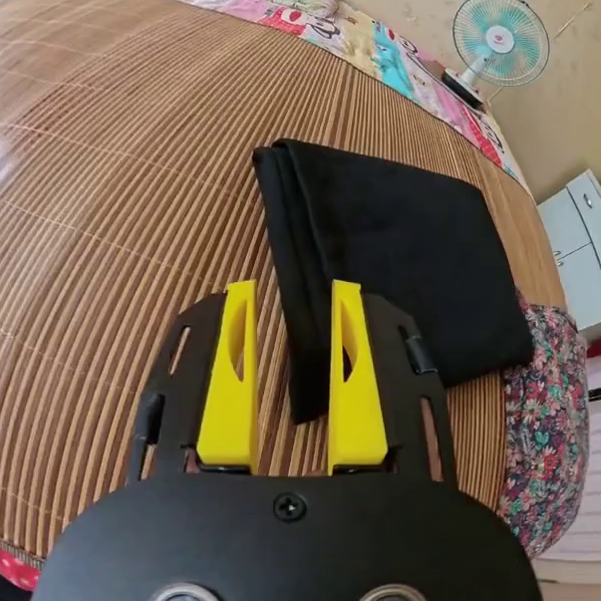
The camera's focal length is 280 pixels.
Is the distance from the camera to point [373, 104] greater than the distance to point [256, 103]? Answer yes or no.
yes
Camera distance of point [167, 105]? (in inches)
Point [167, 105] appears at a camera distance of 9.2 inches.
From the camera's point of view, which is nearer: point [463, 431] or point [406, 80]?
Measured from the camera, the closer of point [463, 431] and point [406, 80] is point [463, 431].
Is point [59, 284] further away from the camera than point [376, 438]? Answer yes or no.
yes
